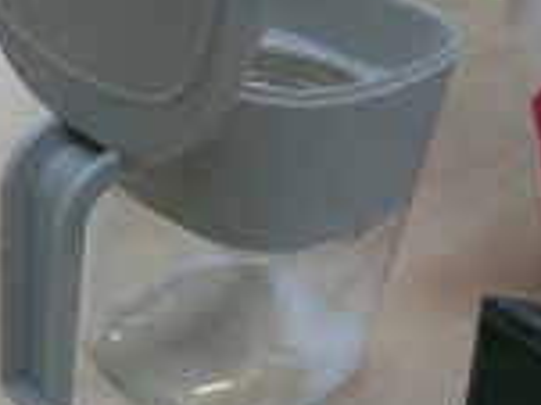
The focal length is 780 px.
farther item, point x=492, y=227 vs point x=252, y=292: Point x=492, y=227.
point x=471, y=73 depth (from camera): 45.7 centimetres.
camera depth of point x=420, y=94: 17.7 centimetres.
